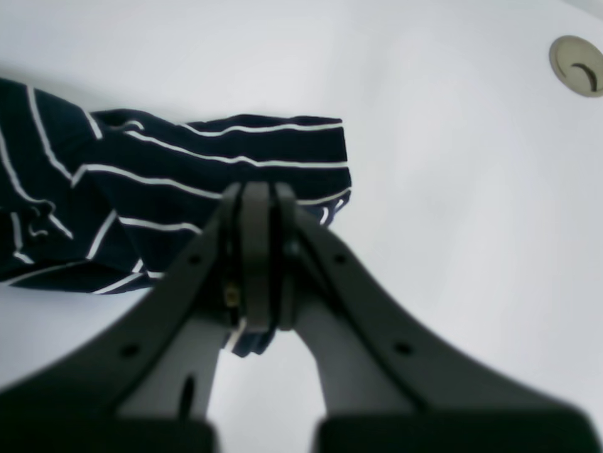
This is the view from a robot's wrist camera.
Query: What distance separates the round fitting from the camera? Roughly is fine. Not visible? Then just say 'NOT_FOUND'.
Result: Around 340mm
